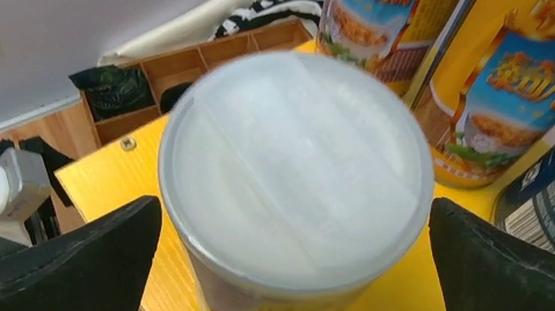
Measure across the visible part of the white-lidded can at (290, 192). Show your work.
Real span ≈ 6.4 cm
Edges: (181, 235), (424, 140)
Apparent span = sqrt((424 - 181)^2 + (235 - 140)^2) = 261 px
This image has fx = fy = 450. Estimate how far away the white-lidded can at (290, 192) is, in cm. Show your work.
Distance from the camera = focal length * real span / apparent span = 450 * 6.4 / 261 = 11.0 cm
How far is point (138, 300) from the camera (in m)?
0.132
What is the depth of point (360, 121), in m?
0.116
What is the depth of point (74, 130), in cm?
62.3
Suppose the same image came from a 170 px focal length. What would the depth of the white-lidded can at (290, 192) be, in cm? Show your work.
Distance from the camera = focal length * real span / apparent span = 170 * 6.4 / 261 = 4.2 cm
